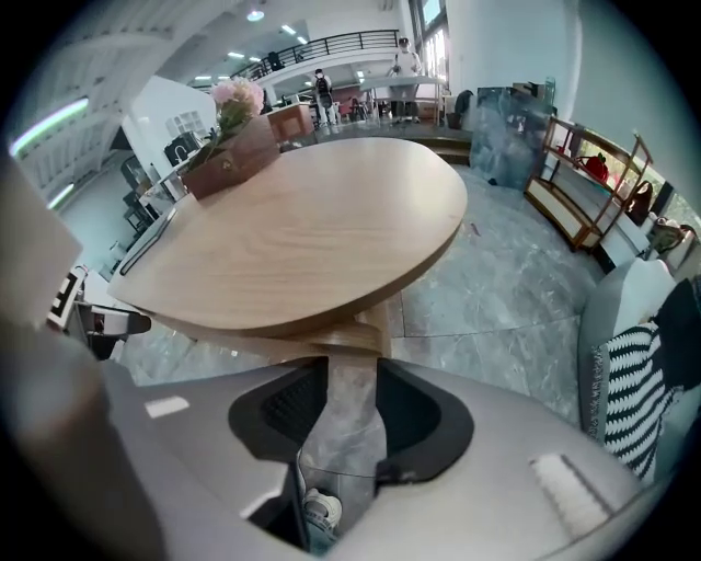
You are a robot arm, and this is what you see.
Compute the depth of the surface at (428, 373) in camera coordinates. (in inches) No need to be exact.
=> Its depth is about 3 in.
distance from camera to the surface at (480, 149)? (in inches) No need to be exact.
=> Around 41 in.
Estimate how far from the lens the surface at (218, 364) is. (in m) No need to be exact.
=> Roughly 0.49 m from the viewpoint.
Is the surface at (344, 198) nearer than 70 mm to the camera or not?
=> Nope.
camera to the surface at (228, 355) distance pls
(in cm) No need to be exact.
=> The surface at (228, 355) sits about 51 cm away.
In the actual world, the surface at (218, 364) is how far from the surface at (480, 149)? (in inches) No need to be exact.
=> Close to 90 in.
